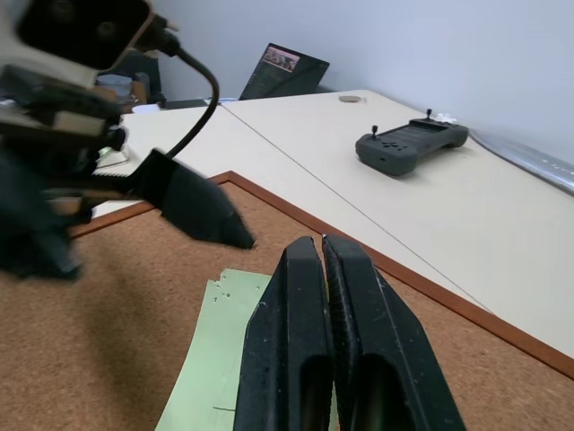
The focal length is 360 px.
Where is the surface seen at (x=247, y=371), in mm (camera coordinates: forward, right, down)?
(59, -6, 26)

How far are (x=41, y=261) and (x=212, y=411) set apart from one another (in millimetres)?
121

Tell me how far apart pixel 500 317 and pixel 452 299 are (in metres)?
0.04

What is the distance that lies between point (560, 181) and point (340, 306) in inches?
22.40

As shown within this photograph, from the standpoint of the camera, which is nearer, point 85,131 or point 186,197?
point 85,131

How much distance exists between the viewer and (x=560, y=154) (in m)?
0.57

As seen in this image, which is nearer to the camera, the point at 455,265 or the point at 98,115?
the point at 98,115

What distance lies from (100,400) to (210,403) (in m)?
0.06

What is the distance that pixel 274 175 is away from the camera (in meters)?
0.46

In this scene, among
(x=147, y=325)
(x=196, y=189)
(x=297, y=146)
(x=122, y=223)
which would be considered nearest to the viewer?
(x=196, y=189)

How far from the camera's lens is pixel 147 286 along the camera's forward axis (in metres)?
0.26

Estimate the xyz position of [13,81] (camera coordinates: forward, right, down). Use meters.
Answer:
(0.131, -0.101, -0.050)

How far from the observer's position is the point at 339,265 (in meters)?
0.08

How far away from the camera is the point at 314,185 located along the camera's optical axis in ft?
1.45

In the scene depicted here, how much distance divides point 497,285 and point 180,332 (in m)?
0.27

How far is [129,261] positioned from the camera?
0.28 meters

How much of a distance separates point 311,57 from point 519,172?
0.64 m

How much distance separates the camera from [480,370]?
8.68 inches

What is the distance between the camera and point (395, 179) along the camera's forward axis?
0.47 meters

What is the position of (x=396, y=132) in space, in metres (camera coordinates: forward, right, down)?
(0.558, 0.181, -0.132)

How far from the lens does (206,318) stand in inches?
9.15

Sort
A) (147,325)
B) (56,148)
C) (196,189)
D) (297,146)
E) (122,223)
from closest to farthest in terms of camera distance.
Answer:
(56,148) < (196,189) < (147,325) < (122,223) < (297,146)

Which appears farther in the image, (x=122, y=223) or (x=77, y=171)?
(x=122, y=223)
